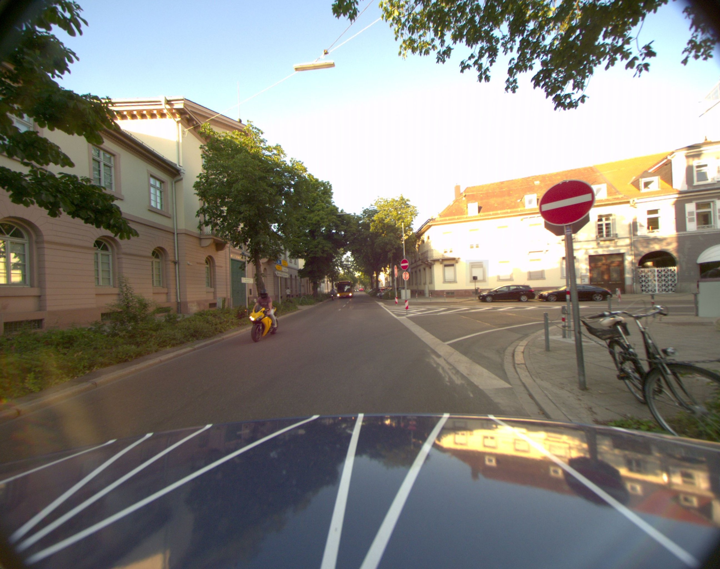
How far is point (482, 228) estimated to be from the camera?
26.5m

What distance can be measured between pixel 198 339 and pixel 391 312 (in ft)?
34.5

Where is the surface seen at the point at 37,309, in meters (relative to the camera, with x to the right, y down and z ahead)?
(-12.04, 0.81, 9.41)

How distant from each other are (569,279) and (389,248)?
17350mm

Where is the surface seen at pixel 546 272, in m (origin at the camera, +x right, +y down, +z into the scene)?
(17.98, -1.38, 24.54)

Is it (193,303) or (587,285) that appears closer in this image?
(193,303)

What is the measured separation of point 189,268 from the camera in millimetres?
16639

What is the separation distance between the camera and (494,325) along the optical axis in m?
10.1

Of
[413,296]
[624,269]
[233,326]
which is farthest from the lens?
[413,296]

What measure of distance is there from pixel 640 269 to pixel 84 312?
125 ft

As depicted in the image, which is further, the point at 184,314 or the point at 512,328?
the point at 184,314

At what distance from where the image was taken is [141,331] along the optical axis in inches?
276

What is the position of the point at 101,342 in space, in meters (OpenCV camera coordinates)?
(-7.09, 1.51, 6.89)

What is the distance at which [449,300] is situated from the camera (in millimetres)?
25464

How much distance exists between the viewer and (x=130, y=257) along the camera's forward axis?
12939 millimetres

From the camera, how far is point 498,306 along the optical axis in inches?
701

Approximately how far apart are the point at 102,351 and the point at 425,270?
3089 centimetres

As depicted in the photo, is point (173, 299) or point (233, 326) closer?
point (233, 326)

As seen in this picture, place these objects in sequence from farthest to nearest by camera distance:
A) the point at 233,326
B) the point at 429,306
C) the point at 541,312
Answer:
the point at 429,306
the point at 541,312
the point at 233,326

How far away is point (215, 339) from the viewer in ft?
30.2

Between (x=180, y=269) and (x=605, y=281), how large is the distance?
34581 mm

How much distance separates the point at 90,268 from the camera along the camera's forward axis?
36.3ft

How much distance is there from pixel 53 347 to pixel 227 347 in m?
3.68
